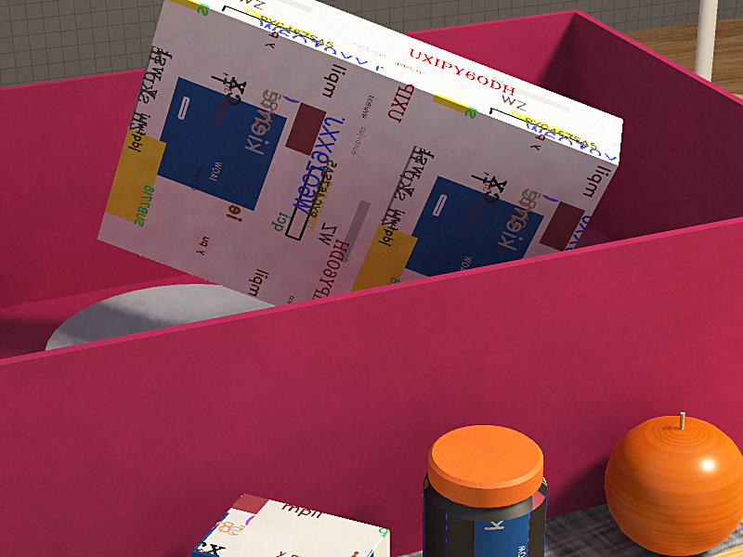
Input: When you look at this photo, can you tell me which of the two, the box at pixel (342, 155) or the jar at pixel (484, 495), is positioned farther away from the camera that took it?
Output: The more distant is the box.
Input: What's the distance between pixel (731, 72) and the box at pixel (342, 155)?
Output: Just about 3346 mm.
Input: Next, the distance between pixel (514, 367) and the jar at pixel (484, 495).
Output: My estimate is 107 mm.
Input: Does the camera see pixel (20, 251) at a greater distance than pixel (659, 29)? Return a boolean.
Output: false
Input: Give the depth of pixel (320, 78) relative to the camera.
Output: About 949 mm.
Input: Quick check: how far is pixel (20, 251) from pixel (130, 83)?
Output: Roughly 148 mm in a straight line.
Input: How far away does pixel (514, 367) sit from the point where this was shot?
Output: Pixel (514, 367) sits about 888 mm away.
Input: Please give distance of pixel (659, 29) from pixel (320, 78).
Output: I get 3689 mm.
